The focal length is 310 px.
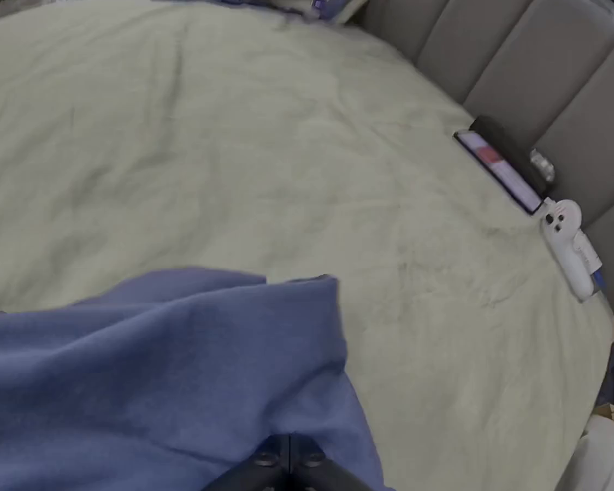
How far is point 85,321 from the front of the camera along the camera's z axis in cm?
9.9

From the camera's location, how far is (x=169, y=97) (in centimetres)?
23.1

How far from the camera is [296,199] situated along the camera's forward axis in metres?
0.20

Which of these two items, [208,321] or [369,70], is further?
[369,70]

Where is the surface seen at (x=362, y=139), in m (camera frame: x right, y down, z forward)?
(0.052, -0.101, 0.282)

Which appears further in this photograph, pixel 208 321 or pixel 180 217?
pixel 180 217

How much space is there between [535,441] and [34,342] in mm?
299

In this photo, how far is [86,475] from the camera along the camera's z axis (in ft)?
0.23

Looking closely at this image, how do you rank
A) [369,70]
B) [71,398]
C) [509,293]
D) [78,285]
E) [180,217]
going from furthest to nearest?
[369,70] > [509,293] > [180,217] > [78,285] > [71,398]

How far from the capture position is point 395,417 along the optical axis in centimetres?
13.2

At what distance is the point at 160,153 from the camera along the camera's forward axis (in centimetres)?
18.6

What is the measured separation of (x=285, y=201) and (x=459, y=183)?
0.22m

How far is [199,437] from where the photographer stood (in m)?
0.09

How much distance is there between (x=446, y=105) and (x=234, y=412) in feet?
1.88

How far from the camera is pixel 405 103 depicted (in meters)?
0.40

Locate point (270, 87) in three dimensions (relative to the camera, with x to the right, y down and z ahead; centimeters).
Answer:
(-3.5, -16.3, 29.3)

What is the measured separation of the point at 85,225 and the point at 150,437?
0.11 m

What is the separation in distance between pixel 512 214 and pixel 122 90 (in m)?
0.43

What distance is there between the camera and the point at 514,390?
169 millimetres

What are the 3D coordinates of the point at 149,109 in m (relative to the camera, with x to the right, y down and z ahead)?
(-0.120, -0.113, 0.214)

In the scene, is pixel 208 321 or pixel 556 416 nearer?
pixel 208 321

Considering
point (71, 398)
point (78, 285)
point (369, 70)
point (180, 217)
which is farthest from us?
point (369, 70)

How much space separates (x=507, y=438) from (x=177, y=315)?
204mm
